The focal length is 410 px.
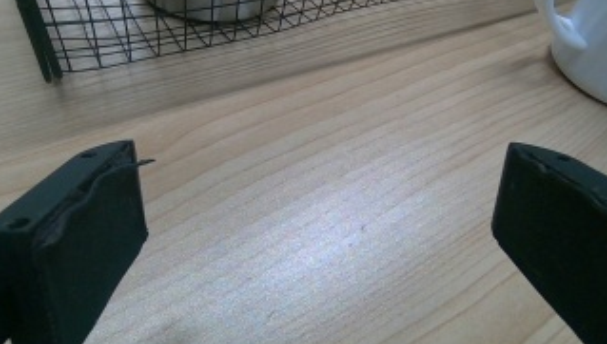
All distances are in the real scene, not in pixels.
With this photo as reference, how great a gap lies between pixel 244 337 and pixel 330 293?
0.109ft

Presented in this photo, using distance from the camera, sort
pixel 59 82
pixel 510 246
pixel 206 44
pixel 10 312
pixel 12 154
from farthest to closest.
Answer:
pixel 206 44 > pixel 59 82 > pixel 12 154 > pixel 510 246 > pixel 10 312

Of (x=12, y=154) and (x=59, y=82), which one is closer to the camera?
(x=12, y=154)

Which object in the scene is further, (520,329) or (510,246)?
(520,329)

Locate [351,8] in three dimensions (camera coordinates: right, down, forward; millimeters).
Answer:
(30, -104, 262)

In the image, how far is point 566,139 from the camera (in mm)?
220

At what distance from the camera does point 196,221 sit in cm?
15.4

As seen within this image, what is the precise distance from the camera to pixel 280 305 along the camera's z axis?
14.1 centimetres

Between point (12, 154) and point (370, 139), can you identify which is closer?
point (12, 154)

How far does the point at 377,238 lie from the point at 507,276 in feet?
0.173

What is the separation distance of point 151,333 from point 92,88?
0.380ft

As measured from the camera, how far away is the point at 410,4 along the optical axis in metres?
0.277

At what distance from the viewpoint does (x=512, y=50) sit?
0.867 ft

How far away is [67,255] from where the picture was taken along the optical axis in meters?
0.068

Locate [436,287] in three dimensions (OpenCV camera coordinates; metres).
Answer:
(0.049, 0.043, 0.155)

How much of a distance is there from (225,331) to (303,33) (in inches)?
6.65

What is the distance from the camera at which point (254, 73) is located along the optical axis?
0.209 metres

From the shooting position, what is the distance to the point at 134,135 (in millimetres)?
172

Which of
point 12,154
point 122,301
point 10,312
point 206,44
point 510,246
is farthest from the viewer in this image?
point 206,44

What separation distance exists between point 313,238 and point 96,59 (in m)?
0.136

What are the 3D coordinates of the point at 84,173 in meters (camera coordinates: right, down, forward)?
(-0.042, 0.000, 0.077)

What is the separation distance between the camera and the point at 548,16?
9.06 inches

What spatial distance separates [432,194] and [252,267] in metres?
0.085
